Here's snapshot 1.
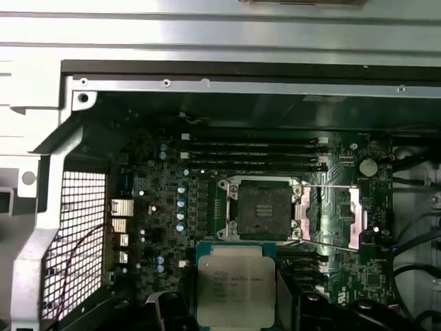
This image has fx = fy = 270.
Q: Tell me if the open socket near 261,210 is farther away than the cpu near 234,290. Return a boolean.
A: True
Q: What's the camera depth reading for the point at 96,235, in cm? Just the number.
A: 25.6
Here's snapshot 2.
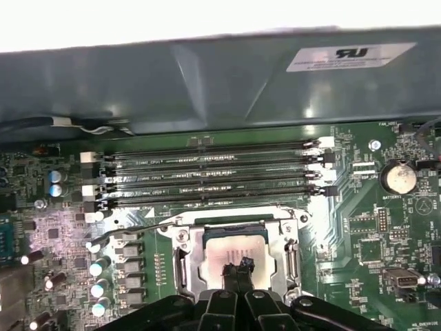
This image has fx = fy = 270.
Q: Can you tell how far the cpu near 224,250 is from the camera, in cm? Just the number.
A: 17.8
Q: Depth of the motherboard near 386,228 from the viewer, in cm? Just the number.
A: 18.8
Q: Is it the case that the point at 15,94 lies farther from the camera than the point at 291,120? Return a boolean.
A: False
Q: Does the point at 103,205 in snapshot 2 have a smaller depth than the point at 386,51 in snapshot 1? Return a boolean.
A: True
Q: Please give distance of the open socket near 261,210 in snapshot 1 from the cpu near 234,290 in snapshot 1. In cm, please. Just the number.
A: 16.0
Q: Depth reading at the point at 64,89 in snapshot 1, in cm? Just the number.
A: 16.3
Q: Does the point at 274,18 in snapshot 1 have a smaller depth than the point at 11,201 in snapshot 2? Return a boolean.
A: False
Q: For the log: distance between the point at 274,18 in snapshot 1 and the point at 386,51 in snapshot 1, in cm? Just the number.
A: 14.1
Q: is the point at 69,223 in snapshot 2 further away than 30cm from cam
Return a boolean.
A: False
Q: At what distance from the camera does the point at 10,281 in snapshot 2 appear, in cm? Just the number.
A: 16.5
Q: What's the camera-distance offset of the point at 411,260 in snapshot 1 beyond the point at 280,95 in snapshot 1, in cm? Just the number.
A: 14.8
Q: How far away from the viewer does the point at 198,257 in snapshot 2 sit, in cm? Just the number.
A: 17.8
